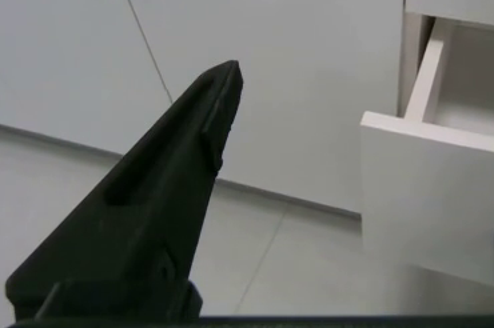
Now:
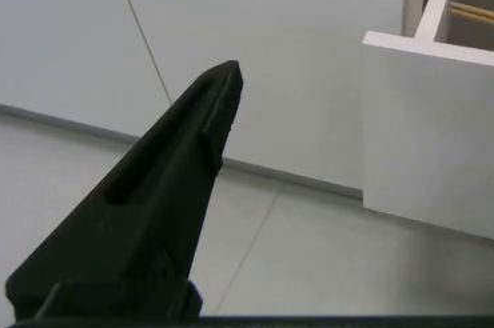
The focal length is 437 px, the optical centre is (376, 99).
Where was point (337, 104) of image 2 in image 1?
[339, 141]
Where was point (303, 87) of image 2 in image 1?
[308, 126]
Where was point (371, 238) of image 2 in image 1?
[371, 259]
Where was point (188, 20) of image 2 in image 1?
[203, 65]
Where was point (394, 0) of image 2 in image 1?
[392, 56]
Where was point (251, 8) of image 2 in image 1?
[261, 58]
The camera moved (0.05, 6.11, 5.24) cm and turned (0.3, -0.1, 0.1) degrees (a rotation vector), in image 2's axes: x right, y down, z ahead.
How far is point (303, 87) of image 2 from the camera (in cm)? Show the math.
Same point in image 1: (308, 126)
Lens distortion: small
Without the rotation = (308, 126) rotated by (-0.3, 0.1, -0.1) degrees = (309, 128)
Shift in y = 128 - 87 = 41 px
Pixels from centre = 128 - 99 = 29 px
Depth = (focal length · move down - pixels from centre · move ahead) / shift = (437 · 6.11 - 29 · 5.24) / 41 = (2670.07 - 151.96) / 41 = 2518.11 / 41 = 61.4 cm
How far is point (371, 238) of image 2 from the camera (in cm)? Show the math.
Same point in image 1: (371, 259)
Lens distortion: small
Without the rotation = (371, 259) rotated by (-0.3, 0.1, -0.1) degrees = (372, 262)
Shift in y = 262 - 238 = 24 px
Pixels from centre = 262 - 99 = 163 px
Depth = (focal length · move down - pixels from centre · move ahead) / shift = (437 · 6.11 - 163 · 5.24) / 24 = (2670.07 - 854.12) / 24 = 1815.95 / 24 = 75.7 cm
